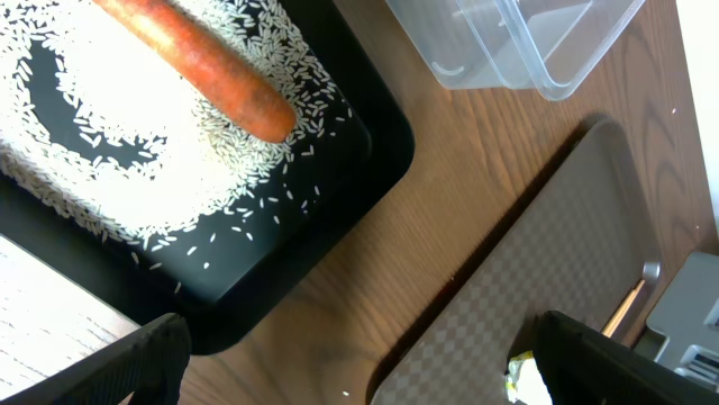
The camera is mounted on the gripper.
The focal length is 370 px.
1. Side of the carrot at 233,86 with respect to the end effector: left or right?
left
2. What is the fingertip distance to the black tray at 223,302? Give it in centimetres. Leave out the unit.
17
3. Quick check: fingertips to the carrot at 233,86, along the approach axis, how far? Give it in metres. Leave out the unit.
0.13
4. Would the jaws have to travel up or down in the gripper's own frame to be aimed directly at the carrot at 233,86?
up
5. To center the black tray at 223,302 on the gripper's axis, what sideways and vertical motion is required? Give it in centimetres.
9 to the left; 9 down
